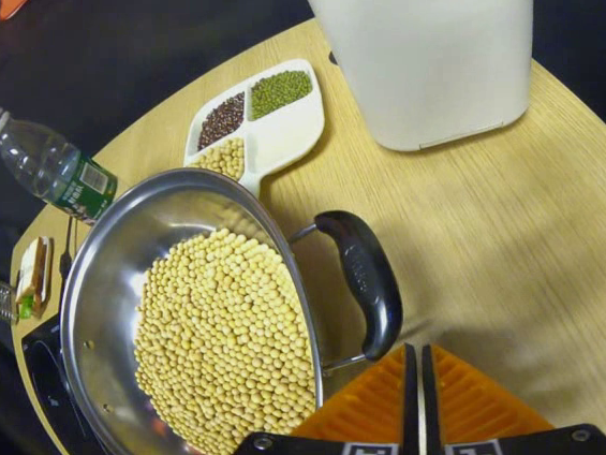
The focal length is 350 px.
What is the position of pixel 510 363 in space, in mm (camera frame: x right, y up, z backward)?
(104, -87, -147)

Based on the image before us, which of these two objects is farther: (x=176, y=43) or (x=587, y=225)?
(x=176, y=43)

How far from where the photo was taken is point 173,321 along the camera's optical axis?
0.269 metres

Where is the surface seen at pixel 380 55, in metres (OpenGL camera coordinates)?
(0.034, 0.099, -0.151)

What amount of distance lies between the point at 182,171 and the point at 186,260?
0.287 feet

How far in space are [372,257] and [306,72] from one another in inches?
10.66

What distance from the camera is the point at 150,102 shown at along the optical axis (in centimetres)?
52.2

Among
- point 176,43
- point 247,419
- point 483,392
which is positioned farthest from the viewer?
point 176,43

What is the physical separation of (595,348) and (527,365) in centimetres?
4.1

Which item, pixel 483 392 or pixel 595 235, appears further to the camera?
pixel 595 235

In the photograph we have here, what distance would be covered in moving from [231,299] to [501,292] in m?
0.183

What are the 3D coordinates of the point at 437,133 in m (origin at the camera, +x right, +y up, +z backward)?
(0.084, 0.069, -0.200)

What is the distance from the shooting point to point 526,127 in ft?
0.643

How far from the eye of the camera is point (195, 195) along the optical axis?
0.823 ft

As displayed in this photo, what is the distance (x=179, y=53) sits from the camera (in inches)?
18.15

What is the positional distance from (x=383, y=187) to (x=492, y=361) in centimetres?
14.7

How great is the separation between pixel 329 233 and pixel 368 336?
0.054 m

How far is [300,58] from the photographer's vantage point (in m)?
0.368

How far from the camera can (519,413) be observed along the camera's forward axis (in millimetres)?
74

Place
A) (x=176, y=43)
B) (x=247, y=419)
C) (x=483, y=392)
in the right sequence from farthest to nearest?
1. (x=176, y=43)
2. (x=247, y=419)
3. (x=483, y=392)

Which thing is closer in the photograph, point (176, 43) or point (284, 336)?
point (284, 336)

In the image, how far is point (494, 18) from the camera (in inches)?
4.71

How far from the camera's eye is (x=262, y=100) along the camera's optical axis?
1.082 feet
